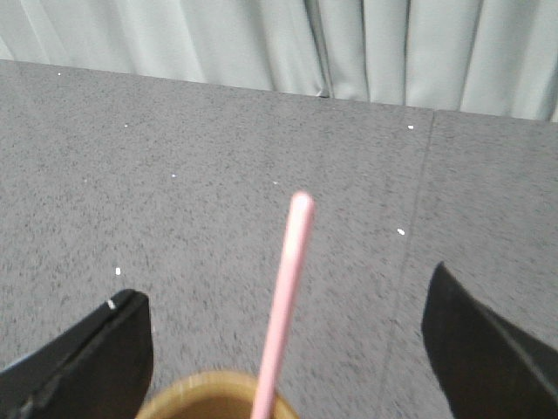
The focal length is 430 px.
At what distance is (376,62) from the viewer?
56.4cm

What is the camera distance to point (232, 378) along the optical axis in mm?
195

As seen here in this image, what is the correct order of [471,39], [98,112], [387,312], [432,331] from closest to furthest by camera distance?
[432,331] → [387,312] → [471,39] → [98,112]

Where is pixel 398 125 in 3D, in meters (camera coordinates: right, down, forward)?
(0.159, -0.096, 0.557)

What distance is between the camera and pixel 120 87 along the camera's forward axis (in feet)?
2.30

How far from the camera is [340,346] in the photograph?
0.34m

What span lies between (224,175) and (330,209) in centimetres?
13.8

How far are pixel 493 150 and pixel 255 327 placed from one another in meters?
0.35

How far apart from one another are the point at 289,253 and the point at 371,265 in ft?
0.80

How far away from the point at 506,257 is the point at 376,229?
0.383ft

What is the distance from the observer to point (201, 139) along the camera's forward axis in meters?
0.57

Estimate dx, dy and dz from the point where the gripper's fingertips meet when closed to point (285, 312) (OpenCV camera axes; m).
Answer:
(0.001, 0.014, 0.058)

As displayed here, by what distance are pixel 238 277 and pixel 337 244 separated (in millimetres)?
101

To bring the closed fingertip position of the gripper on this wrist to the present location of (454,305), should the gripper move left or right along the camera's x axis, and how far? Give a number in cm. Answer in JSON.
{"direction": "right", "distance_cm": 3.7}

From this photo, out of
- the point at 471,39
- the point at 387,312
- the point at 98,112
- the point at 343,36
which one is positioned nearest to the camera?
the point at 387,312

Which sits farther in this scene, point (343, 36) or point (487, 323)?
point (343, 36)

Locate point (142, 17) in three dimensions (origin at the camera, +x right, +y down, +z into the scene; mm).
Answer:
(-203, -276, 657)

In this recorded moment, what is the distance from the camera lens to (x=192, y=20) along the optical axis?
62.2 cm

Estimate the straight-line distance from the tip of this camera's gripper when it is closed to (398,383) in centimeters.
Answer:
23.8

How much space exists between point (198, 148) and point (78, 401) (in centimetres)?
49.0

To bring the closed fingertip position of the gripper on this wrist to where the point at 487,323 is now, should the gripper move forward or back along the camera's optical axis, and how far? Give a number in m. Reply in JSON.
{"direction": "back", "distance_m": 0.028}

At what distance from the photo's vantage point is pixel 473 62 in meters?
0.52

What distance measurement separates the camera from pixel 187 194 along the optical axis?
0.49 metres

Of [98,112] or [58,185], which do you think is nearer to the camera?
[58,185]

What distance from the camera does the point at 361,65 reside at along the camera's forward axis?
22.67 inches

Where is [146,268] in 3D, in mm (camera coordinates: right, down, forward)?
(-124, 66, 414)

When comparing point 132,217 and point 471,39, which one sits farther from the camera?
point 471,39
